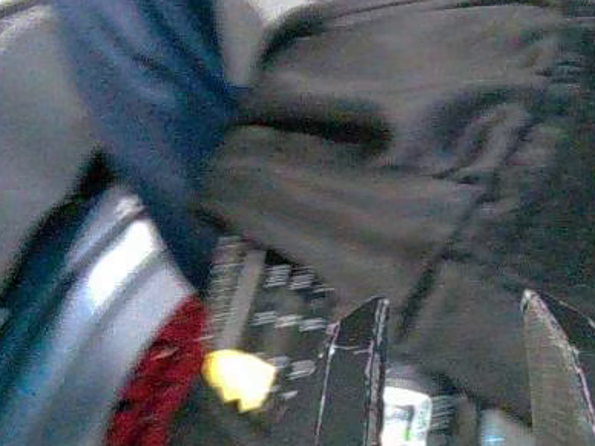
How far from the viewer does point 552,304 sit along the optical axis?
9.4 centimetres

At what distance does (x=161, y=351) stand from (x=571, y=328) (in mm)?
447

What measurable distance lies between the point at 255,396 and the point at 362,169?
0.226 feet

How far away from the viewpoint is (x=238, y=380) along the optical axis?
0.569 feet

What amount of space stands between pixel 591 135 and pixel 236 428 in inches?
4.98

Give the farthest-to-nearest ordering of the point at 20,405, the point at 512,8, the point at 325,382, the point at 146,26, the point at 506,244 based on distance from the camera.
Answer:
the point at 20,405 → the point at 146,26 → the point at 512,8 → the point at 506,244 → the point at 325,382

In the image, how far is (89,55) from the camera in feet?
1.072

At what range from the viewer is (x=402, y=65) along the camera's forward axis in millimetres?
190

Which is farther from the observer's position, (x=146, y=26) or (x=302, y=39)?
(x=146, y=26)

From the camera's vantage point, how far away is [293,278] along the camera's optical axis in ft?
0.580

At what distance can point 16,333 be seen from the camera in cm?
41.8

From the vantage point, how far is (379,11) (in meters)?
0.211

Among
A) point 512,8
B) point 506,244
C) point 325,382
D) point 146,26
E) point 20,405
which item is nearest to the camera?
point 325,382

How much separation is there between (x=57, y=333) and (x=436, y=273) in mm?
351

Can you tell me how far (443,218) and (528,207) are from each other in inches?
0.88

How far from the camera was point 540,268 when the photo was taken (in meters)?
0.145

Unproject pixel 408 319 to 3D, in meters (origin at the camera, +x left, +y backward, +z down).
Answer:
(-0.027, -0.149, 0.024)

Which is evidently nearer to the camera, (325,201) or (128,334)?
(325,201)

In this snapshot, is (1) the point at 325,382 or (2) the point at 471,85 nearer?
(1) the point at 325,382

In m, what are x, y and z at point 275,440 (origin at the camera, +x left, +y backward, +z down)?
(0.003, -0.075, 0.026)

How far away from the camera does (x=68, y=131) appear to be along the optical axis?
16.08 inches

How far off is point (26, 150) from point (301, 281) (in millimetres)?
284

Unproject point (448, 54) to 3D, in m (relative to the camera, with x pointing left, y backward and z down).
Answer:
(-0.046, -0.186, -0.052)
